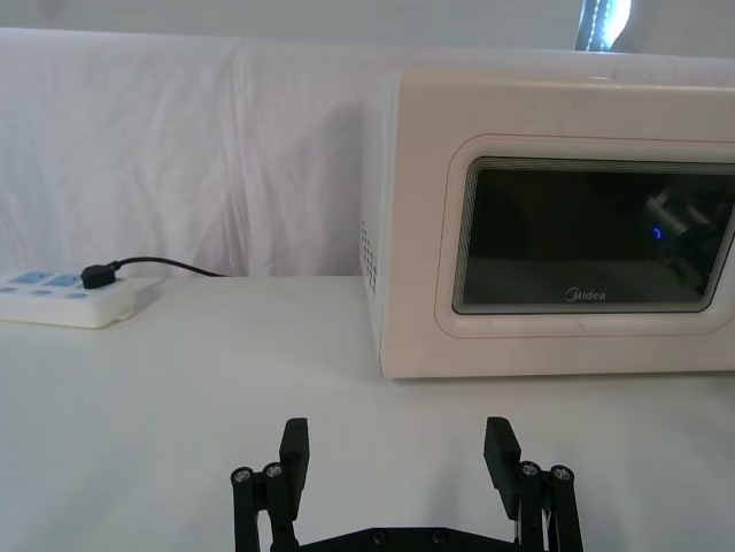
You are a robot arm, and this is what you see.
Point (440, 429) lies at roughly 34.1 centimeters from the camera.
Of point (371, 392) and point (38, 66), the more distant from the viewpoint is point (38, 66).
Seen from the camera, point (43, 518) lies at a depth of 26.0 centimeters.
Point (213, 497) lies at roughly 27.7 centimeters from the camera.
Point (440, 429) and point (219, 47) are 53.6 centimeters apart.
